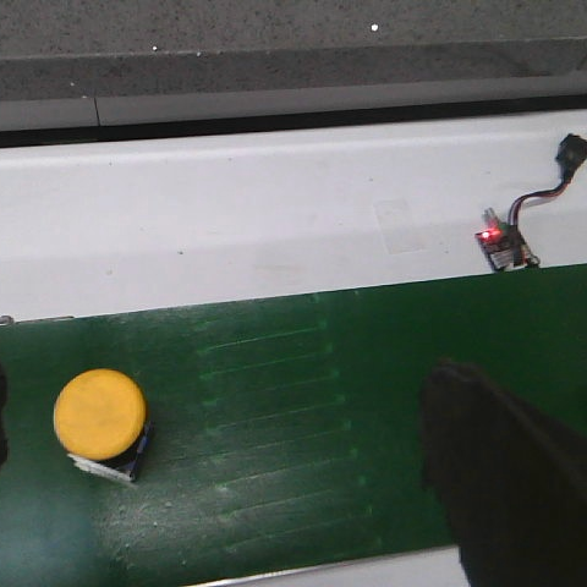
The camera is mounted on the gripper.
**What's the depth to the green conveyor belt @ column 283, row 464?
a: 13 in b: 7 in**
a

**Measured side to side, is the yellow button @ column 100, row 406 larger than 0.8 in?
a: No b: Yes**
b

